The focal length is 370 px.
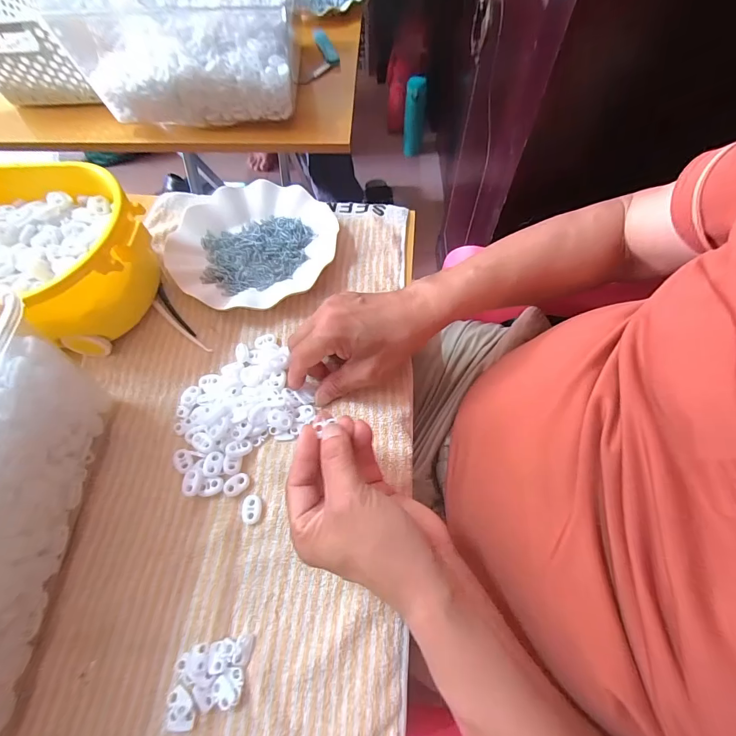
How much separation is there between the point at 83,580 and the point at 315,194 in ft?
3.24

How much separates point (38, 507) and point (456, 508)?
0.31 metres

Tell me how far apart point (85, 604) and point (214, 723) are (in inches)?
5.18

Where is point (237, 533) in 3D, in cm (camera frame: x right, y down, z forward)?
(-10.7, 13.5, 30.0)

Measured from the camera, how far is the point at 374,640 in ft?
0.87

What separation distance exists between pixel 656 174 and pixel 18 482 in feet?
2.40

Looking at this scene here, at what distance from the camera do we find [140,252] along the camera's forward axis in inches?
13.36

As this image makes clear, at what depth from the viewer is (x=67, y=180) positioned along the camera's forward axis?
356mm

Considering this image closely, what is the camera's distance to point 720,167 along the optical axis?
257mm

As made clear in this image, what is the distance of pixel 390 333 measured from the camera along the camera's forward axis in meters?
0.30

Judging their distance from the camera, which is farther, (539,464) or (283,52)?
(283,52)

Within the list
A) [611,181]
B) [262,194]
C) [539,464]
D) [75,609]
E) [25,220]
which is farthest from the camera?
[611,181]

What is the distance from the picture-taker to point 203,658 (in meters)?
0.26

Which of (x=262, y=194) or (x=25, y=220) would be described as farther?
(x=262, y=194)

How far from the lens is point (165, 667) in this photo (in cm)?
26.2

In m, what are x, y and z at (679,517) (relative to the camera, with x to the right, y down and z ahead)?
(0.158, 0.076, 0.186)

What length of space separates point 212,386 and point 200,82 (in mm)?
418

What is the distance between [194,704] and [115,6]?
0.79m

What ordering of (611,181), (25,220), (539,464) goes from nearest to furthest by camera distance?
(539,464)
(25,220)
(611,181)

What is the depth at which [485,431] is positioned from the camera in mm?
288

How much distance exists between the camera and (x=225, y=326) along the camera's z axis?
1.270 feet

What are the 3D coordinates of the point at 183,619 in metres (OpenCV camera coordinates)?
(-0.139, 0.189, 0.275)
